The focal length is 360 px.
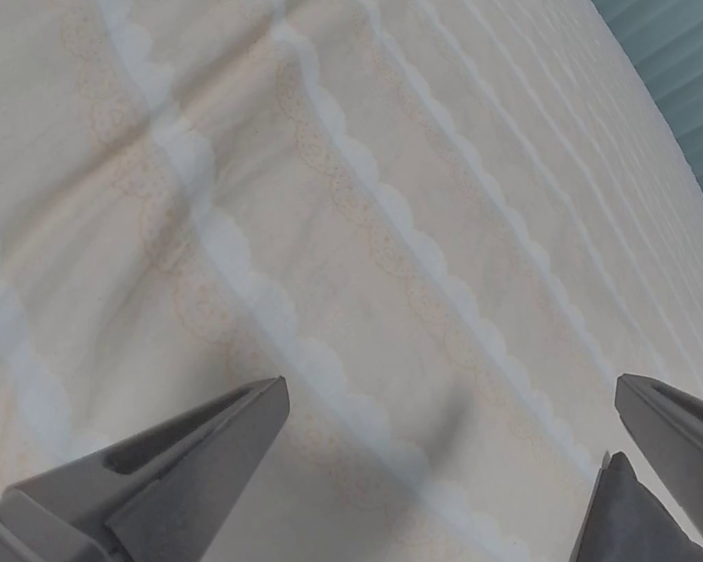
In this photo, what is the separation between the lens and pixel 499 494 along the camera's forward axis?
0.526 ft

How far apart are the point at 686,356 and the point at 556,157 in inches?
12.95

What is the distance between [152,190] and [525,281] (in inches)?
7.85

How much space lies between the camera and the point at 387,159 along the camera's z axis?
176 mm

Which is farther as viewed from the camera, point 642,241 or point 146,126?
point 642,241

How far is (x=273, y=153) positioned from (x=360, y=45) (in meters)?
0.097

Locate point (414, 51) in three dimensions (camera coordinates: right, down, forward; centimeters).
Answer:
(3.6, -15.2, 20.6)

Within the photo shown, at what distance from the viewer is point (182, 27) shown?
0.134 meters

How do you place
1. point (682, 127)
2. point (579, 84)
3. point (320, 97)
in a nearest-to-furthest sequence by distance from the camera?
point (320, 97)
point (579, 84)
point (682, 127)

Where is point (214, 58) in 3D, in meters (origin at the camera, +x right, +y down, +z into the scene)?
(-0.065, -0.092, 0.138)

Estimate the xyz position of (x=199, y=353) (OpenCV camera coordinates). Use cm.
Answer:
(-5.0, 2.4, 12.0)

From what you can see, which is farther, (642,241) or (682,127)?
(682,127)

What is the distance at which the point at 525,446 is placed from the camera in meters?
0.176

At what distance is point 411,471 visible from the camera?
0.144 m

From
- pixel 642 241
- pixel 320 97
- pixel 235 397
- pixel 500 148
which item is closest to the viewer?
pixel 235 397

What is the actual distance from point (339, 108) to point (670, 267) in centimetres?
49.3

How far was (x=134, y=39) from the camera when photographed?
12.3cm

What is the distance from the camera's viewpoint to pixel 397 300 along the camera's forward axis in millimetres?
161

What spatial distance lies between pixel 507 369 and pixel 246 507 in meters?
0.140

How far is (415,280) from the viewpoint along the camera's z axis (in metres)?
0.168

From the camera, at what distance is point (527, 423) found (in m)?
0.180

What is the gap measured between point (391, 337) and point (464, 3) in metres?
0.311

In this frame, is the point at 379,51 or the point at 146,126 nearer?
the point at 146,126
